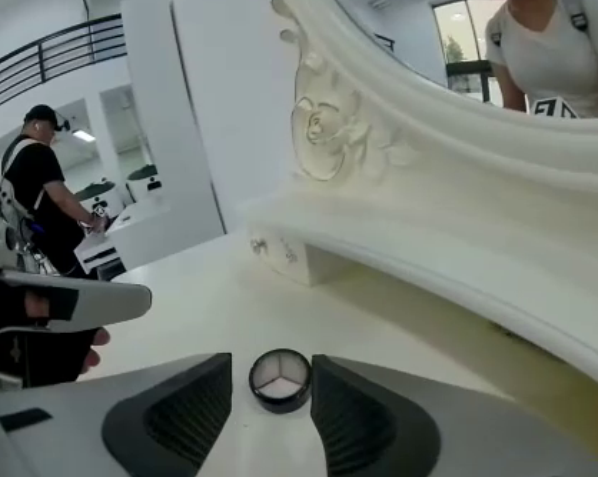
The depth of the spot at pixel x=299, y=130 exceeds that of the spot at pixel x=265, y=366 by 0.18 m.
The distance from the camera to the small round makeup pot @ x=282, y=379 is 0.14 m.
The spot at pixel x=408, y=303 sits 0.22 m from the camera.
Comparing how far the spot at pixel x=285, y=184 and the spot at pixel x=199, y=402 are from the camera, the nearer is the spot at pixel x=199, y=402.
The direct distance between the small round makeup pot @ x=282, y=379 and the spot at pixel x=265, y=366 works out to 0.02 m.
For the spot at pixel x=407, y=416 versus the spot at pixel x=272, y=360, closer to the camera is the spot at pixel x=407, y=416.
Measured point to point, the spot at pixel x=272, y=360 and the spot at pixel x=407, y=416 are 0.13 m apart.
